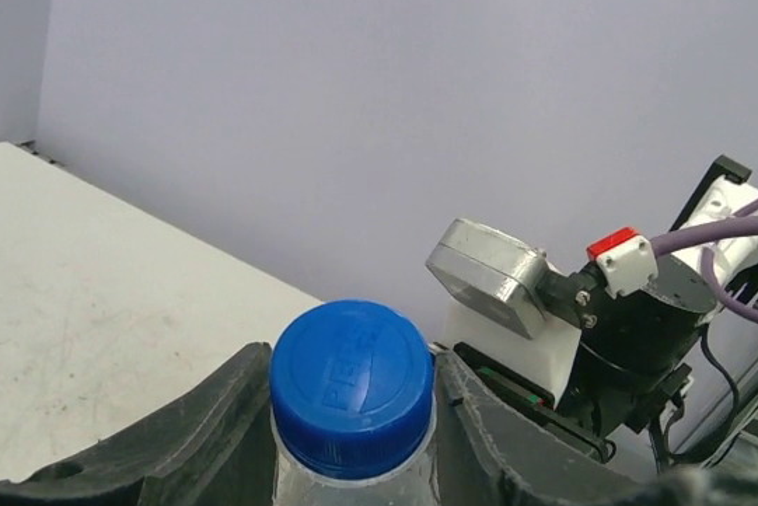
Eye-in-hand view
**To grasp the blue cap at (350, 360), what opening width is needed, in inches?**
To grasp the blue cap at (350, 360), the gripper must open about 1.2 inches.

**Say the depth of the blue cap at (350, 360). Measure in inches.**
The distance from the camera to the blue cap at (350, 360) is 4.7 inches.

